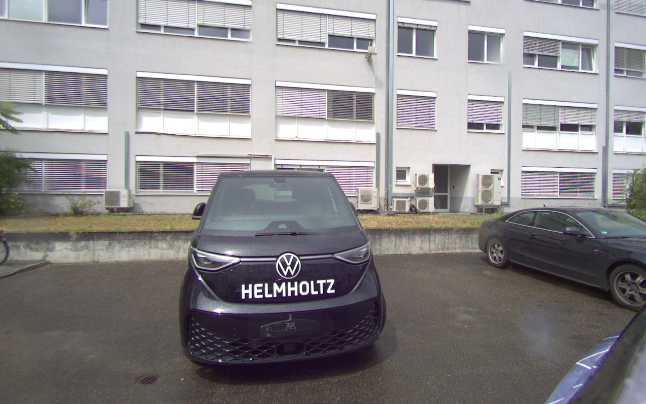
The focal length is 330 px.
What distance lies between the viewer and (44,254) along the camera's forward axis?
23.8ft

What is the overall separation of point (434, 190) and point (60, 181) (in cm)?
1578

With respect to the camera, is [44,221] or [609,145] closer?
[44,221]

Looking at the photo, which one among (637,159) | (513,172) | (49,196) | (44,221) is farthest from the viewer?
(637,159)

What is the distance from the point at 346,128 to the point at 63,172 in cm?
1099

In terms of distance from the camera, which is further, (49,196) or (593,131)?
(593,131)

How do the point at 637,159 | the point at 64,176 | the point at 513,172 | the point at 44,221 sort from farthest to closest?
1. the point at 637,159
2. the point at 513,172
3. the point at 64,176
4. the point at 44,221

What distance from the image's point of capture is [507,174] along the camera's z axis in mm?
15446

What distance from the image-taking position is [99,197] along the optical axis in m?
12.4

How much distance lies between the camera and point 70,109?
1239cm

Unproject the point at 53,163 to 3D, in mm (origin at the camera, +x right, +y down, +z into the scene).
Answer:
(-9685, -1219, 12211)

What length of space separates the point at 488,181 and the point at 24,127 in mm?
18374

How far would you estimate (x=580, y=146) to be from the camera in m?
16.3

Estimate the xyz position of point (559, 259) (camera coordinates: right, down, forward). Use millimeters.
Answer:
(4201, 1030, 5821)

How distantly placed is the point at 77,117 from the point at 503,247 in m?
14.5

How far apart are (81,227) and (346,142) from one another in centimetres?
958

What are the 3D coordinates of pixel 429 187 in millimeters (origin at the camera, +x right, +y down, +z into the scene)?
(4805, -433, 14491)

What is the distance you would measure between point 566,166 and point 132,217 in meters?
18.7

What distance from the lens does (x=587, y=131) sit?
16400 millimetres

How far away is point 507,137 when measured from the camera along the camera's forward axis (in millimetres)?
15381

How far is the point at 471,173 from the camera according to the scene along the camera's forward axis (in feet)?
50.7

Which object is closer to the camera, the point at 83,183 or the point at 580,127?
the point at 83,183

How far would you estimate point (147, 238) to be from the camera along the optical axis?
25.1ft
